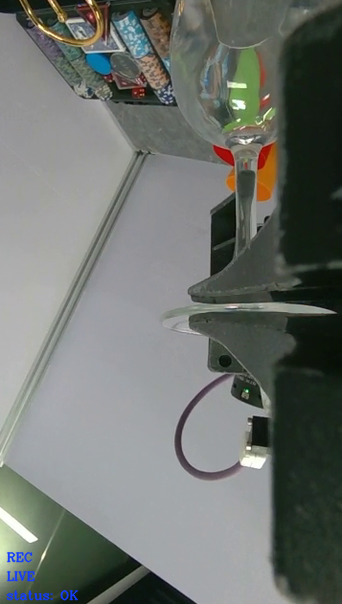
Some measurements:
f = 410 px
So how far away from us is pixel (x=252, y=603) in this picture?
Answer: 816 mm.
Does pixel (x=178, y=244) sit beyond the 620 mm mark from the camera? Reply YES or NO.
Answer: YES.
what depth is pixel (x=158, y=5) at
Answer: 569 mm.
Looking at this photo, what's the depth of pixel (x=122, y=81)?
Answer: 770 mm.
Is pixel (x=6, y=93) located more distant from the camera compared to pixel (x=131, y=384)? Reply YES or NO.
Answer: NO.
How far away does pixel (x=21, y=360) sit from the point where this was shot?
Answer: 1065 mm.
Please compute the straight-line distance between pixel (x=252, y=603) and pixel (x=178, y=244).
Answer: 806 mm.
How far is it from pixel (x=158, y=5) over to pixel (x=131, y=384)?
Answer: 771 mm.
